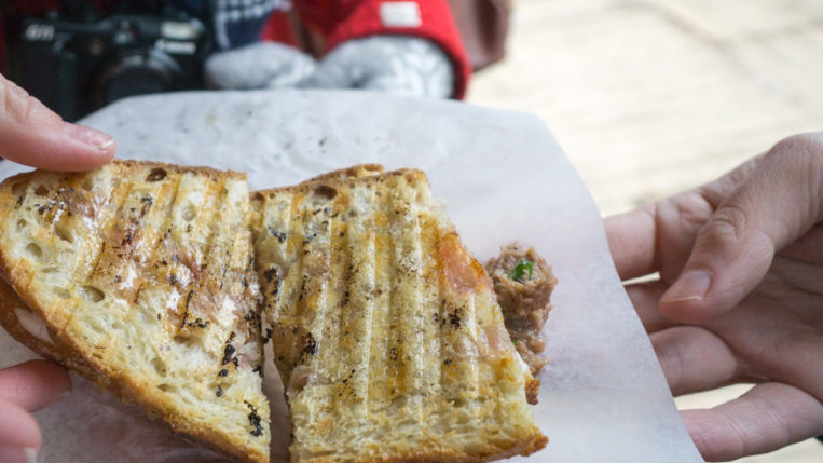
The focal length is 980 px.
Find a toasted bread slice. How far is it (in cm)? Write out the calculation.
Pixel: (139, 291)
Endpoints: (13, 177), (268, 411)
Apparent size = sqrt((268 - 13)^2 + (411 - 177)^2) = 346 px
Physical size: about 10.1 cm
Depth = focal length * physical size / apparent size = 980 * 10.1 / 346 = 28.6 cm
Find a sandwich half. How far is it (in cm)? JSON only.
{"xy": [384, 329], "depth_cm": 28.8}
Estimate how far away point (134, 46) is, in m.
0.403
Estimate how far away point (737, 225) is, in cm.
31.3
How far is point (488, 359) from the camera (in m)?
0.278
